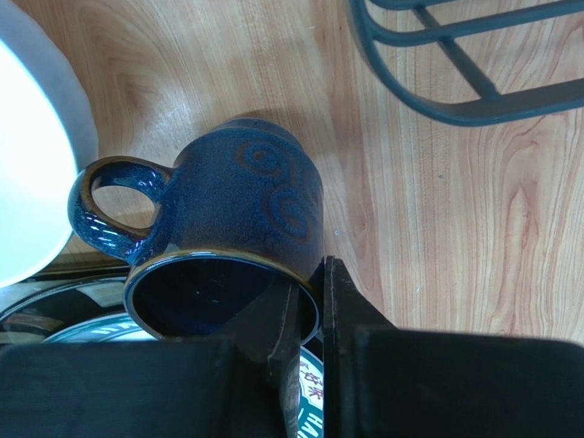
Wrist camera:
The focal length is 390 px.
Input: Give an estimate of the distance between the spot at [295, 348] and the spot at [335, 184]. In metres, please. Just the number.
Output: 0.136
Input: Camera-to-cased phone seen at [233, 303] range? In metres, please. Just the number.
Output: Can't see any cased phone.
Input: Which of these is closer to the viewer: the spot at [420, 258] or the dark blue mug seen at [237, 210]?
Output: dark blue mug seen at [237, 210]
